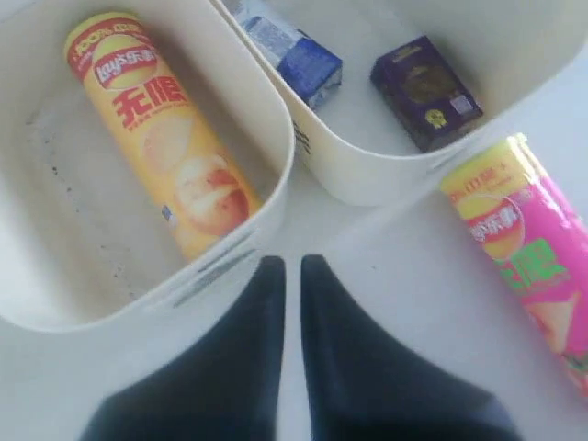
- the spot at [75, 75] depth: 15.7 inches.
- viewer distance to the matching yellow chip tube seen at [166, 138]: 12.6 inches.
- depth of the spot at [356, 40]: 16.5 inches.
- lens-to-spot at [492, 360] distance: 13.4 inches.
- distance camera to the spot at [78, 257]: 14.2 inches.
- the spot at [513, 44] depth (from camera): 12.4 inches.
